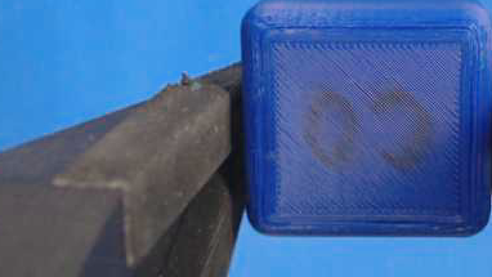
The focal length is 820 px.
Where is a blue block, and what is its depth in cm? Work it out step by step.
Position in the image: (369, 76)
Opposite edges: (244, 109), (491, 109)
Size in the image = 491 − 244 = 247 px
Actual size ≈ 4.0 cm
Distance = focal length × actual size / size in the image = 820 × 4.0 / 247 = 13.3 cm
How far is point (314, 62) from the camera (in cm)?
13.1
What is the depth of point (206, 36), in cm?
35.9
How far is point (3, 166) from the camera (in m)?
0.099
